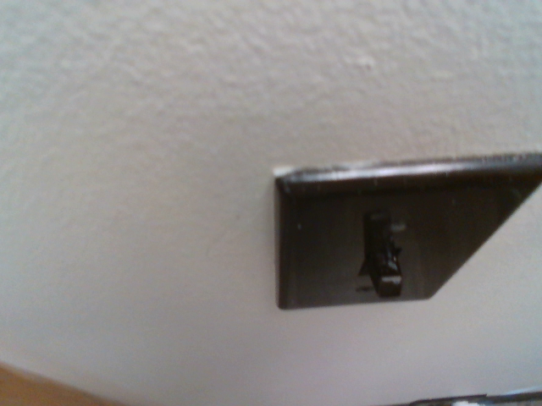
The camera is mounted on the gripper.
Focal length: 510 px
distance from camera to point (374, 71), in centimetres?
About 10.1 cm.

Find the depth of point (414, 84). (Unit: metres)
About 0.104 m.

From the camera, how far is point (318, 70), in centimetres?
About 10.0 cm.

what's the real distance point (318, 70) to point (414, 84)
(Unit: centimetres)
About 2.0 cm.

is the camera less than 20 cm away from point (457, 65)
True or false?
True.

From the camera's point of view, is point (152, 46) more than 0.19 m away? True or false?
False.

